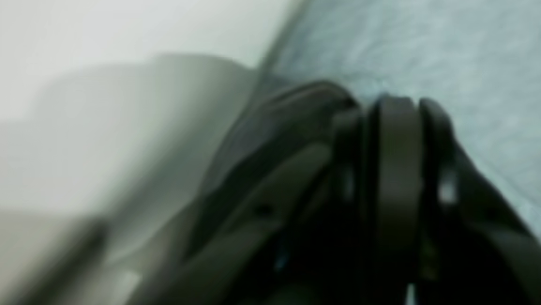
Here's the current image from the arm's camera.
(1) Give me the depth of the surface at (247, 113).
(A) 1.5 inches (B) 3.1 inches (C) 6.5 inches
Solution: C
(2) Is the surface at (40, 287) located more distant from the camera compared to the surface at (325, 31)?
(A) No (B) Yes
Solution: A
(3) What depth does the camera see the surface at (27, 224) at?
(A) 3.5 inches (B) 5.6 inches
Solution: B
